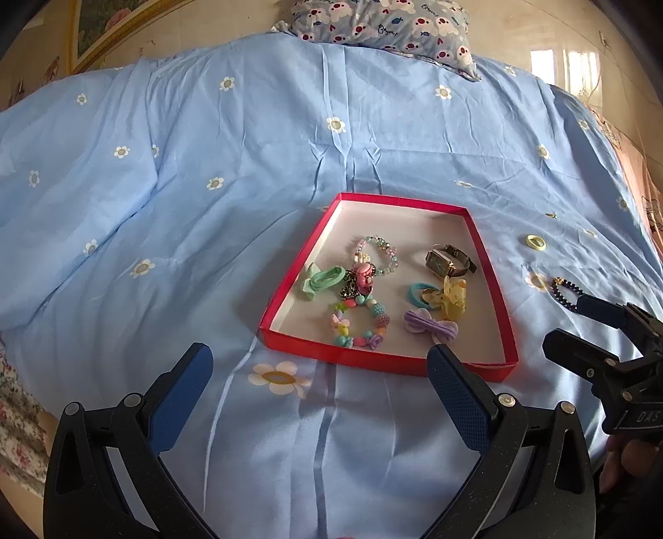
Prompt: Is it the spot at pixel (x=232, y=316) or the spot at pixel (x=413, y=361) that's closer to the camera?
Response: the spot at pixel (x=413, y=361)

Prompt: Can you tell how far the spot at pixel (x=512, y=157) is from the camera? (in m)
Response: approx. 0.480 m

Prompt: Is the spot at pixel (x=293, y=403) further back in the scene than the spot at pixel (x=329, y=136)?
Response: nope

Prompt: At what distance from the camera does the spot at pixel (x=499, y=166) appear? (in m)
Response: approx. 0.485 m

Prompt: What is the direct line distance between the spot at pixel (x=499, y=166) and the spot at pixel (x=192, y=246)? (in m)
Response: approx. 0.706 m

Prompt: Would you say the spot at pixel (x=192, y=246) lies more than 0.2 m from where the camera is?
Response: yep

Prompt: How long would a straight line from the spot at pixel (x=413, y=361) to the spot at pixel (x=232, y=316) be? (in m)
Response: approx. 0.168 m

